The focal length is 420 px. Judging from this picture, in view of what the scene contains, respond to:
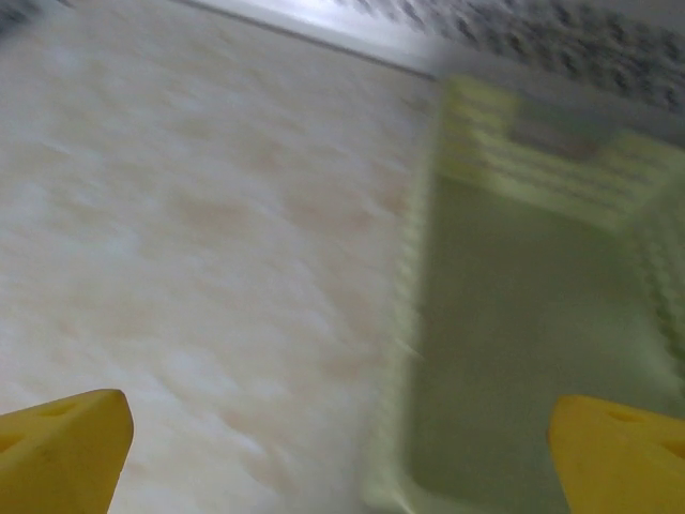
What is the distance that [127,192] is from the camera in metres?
0.29

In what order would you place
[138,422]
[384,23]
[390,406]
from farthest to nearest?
[384,23], [138,422], [390,406]

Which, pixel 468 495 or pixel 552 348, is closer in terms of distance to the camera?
pixel 468 495

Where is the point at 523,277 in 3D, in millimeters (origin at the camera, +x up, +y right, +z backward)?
(-13, 142, -316)

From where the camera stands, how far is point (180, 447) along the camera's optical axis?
8.08 inches

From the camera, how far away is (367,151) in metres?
0.37

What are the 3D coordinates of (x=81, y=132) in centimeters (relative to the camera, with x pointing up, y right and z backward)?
(9.5, -18.8, -31.0)

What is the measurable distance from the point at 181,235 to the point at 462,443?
0.21 meters

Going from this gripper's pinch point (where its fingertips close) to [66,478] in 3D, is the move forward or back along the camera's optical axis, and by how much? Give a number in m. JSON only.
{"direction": "back", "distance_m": 0.019}

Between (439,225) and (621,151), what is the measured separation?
0.15 meters

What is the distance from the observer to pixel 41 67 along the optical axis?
34.1 centimetres

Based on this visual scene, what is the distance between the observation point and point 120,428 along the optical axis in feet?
0.30

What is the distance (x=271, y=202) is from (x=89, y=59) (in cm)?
21.8

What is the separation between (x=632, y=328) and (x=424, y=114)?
26.0cm

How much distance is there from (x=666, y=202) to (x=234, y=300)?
0.34 metres

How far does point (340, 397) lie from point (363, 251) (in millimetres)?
107

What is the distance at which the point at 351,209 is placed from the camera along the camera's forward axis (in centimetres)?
32.1

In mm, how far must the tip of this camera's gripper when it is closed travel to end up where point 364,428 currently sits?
148

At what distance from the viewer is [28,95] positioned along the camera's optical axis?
0.32 metres

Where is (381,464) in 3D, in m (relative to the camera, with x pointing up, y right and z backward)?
(-0.071, 0.016, -0.146)

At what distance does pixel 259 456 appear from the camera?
0.689 feet

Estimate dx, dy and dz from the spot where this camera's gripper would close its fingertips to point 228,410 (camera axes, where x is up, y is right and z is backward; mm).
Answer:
(-44, -57, -126)

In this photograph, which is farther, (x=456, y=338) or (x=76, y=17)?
(x=76, y=17)

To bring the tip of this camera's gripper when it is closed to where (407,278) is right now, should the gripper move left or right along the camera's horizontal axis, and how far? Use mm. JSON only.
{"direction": "right", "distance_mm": 33}

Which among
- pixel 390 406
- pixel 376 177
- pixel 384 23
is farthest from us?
pixel 384 23

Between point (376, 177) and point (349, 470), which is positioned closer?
point (349, 470)

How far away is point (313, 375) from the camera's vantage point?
0.24 metres
